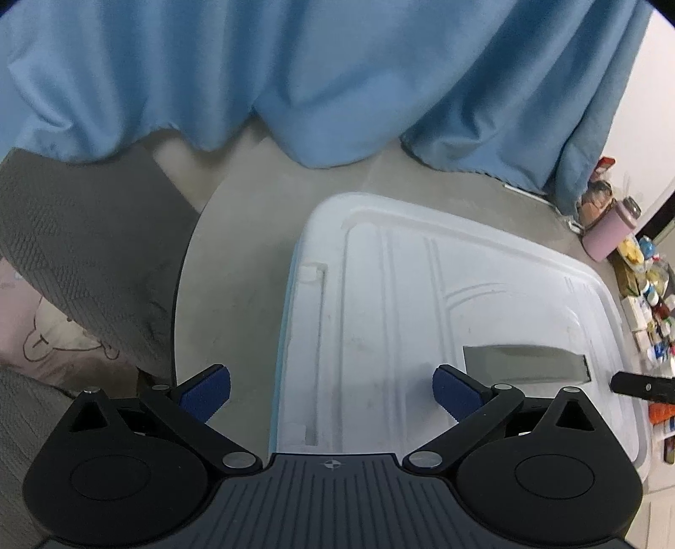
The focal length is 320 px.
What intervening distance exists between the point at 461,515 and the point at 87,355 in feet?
2.867

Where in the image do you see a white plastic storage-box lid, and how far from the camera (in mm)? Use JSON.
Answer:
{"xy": [443, 321], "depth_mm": 170}

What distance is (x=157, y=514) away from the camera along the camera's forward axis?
40mm

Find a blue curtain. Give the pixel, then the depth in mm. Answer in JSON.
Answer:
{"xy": [317, 76], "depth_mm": 458}

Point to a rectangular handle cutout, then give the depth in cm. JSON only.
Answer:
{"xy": [523, 363], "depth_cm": 16.8}

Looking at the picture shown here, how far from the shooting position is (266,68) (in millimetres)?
476

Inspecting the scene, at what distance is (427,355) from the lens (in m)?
0.157

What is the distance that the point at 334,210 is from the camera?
7.57 inches

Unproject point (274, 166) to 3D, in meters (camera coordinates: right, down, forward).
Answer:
(-0.103, -0.219, 0.503)

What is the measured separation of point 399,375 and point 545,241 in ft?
2.053

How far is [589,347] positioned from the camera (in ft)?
0.629

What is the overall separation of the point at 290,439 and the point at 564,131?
792mm

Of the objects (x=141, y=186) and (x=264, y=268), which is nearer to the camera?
(x=264, y=268)

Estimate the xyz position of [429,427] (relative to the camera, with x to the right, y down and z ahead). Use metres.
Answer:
(0.045, 0.063, 0.136)

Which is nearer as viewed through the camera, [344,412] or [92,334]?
[344,412]

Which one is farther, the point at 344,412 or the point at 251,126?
the point at 251,126

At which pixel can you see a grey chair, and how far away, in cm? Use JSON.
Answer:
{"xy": [80, 254], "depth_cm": 40.7}

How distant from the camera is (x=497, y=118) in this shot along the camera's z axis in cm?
48.3

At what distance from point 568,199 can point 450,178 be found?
0.338m

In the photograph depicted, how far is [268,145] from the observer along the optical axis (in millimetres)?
534

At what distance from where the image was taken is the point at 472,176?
632mm
